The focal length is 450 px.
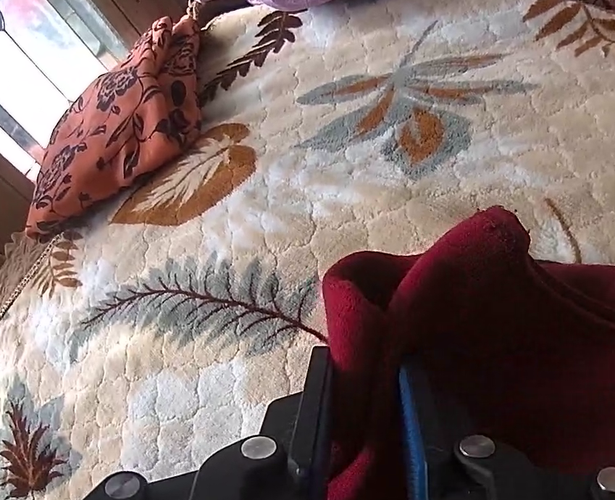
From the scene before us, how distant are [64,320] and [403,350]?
34.5cm

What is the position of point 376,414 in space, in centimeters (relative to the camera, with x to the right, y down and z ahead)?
(1.7, 4.2, 10.8)

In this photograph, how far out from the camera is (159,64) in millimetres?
431

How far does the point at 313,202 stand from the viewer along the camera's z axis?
279mm

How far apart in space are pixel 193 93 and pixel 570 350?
0.400m

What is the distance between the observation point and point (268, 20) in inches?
16.99

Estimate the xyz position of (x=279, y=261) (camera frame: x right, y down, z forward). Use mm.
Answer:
(-16, 7, 265)

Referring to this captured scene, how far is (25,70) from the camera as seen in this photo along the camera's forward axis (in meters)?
0.720

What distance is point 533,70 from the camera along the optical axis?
0.834 ft

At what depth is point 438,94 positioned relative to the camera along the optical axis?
28.3 cm

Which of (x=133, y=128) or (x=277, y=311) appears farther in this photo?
(x=133, y=128)

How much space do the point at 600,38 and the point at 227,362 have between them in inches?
12.96

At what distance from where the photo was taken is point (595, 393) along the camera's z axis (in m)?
0.121

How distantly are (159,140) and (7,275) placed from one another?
0.308 meters

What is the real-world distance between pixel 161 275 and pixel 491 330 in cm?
25.2

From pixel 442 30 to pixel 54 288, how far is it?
425 millimetres

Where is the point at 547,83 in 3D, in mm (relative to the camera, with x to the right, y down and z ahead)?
(152, -108, 243)

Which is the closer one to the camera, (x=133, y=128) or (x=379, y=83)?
(x=379, y=83)

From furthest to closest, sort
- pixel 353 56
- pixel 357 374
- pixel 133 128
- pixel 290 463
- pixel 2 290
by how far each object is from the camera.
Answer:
pixel 2 290
pixel 133 128
pixel 353 56
pixel 357 374
pixel 290 463

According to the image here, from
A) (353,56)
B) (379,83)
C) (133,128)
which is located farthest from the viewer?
(133,128)

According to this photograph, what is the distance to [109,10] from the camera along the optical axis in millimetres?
792

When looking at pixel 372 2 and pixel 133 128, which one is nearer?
pixel 372 2

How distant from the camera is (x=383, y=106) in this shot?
302 mm
